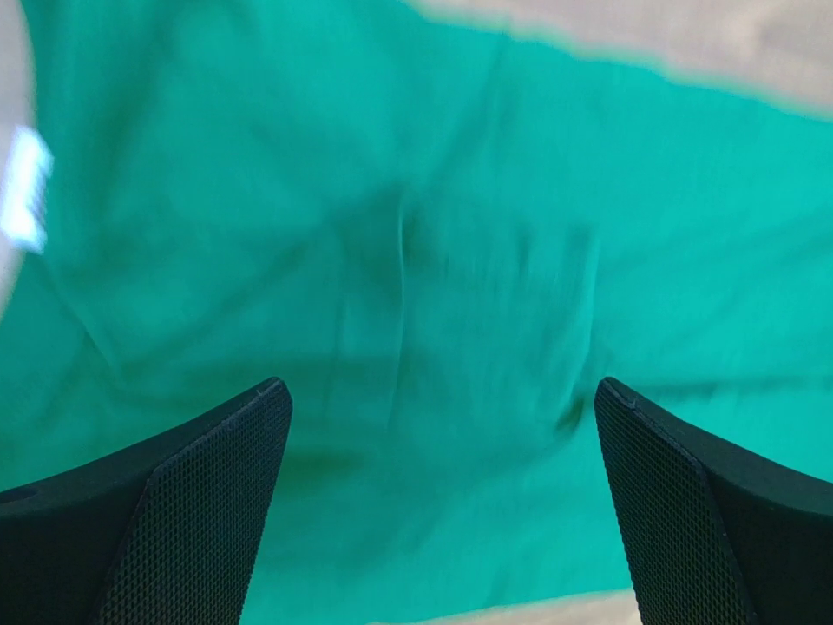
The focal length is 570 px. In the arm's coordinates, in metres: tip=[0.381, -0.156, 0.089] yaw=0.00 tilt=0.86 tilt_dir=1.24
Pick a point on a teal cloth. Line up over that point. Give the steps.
Teal cloth: pixel (412, 213)
Where the gripper would land: (385, 357)
Error right in the picture ≈ 0.010 m
Error up in the picture ≈ 0.053 m
Picture right, in the arm's axes = (cos(yaw), sin(yaw)) = (cos(0.00), sin(0.00)) = (1.000, 0.000)
Picture up, in the arm's axes = (-sin(yaw), cos(yaw)) = (0.000, 1.000)
Move = error right × picture right + error up × picture up = 0.010 × (1.000, 0.000) + 0.053 × (0.000, 1.000) = (0.010, 0.053) m
Goal = tip + move = (0.381, -0.156) + (0.010, 0.053) = (0.391, -0.103) m
Distance to move = √(0.010² + 0.053²) = 0.054 m
Lined up before moving (within 0.02 m)? 0.054 ≥ 0.02, so no
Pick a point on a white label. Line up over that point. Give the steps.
White label: pixel (30, 157)
Where the gripper would land: (385, 357)
Error right in the picture ≈ -0.110 m
Error up in the picture ≈ 0.067 m
Picture right, in the arm's axes = (cos(yaw), sin(yaw)) = (cos(0.00), sin(0.00)) = (1.000, 0.000)
Picture up, in the arm's axes = (-sin(yaw), cos(yaw)) = (0.000, 1.000)
Move = error right × picture right + error up × picture up = -0.110 × (1.000, 0.000) + 0.067 × (0.000, 1.000) = (-0.110, 0.067) m
Goal = tip + move = (0.381, -0.156) + (-0.110, 0.067) = (0.271, -0.089) m
Distance to move = √((-0.110)² + 0.067²) = 0.129 m
Lined up before moving (within 0.02 m)? 0.129 ≥ 0.02, so no
